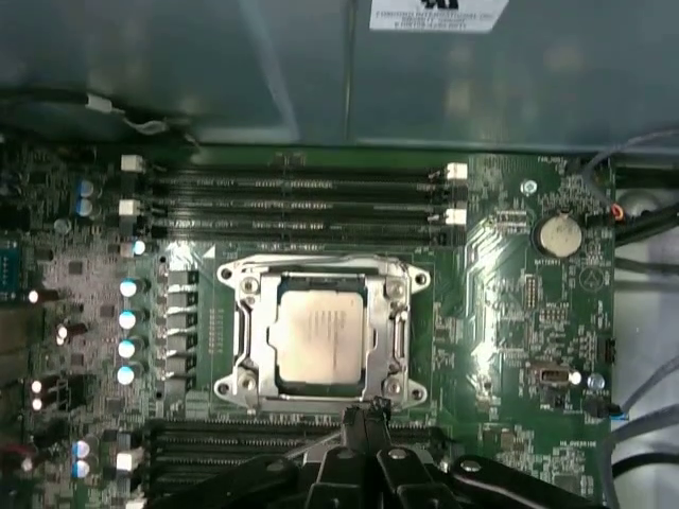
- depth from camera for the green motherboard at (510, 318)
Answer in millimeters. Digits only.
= 206
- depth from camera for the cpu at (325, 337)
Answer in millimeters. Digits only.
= 198
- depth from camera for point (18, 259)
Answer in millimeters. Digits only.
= 204
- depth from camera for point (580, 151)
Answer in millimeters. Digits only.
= 202
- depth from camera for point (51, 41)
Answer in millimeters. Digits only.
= 120
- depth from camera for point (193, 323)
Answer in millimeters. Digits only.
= 205
